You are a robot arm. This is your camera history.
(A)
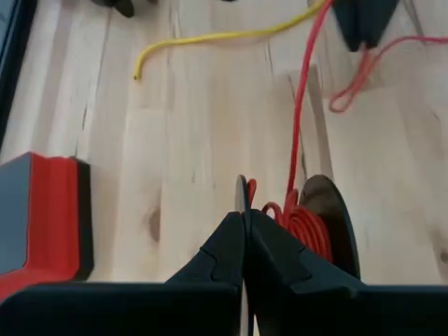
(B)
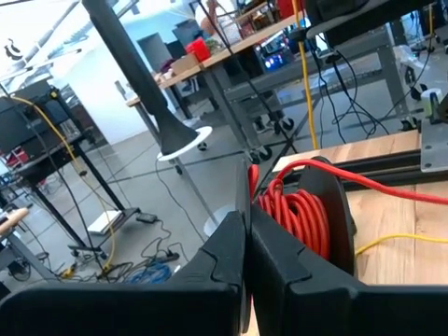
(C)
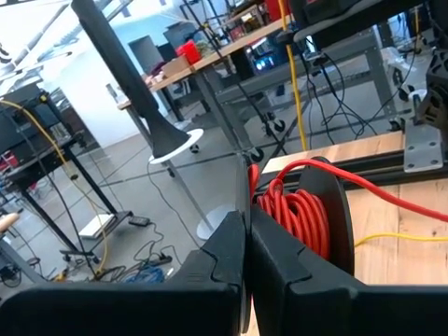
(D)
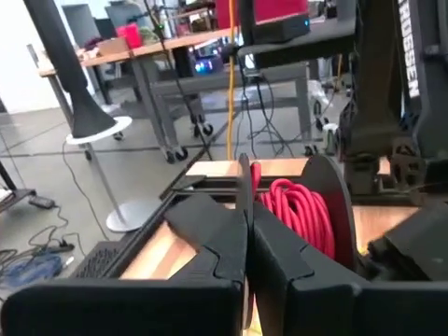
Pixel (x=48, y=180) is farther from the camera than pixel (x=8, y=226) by 67 centimeters.
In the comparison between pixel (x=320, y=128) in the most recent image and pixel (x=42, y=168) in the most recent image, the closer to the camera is pixel (x=320, y=128) in the most recent image.
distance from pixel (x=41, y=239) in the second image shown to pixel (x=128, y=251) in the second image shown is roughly 177 centimeters
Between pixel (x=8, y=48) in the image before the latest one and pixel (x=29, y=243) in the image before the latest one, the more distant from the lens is pixel (x=8, y=48) in the image before the latest one.
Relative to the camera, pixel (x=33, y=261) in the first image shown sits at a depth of 21 centimeters.
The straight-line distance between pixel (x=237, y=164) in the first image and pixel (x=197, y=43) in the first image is 13 centimeters.
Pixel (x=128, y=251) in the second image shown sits 245 centimeters from the camera.
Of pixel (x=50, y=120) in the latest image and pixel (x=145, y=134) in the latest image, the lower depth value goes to pixel (x=145, y=134) in the latest image.
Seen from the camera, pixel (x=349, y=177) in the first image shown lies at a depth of 19 centimeters.
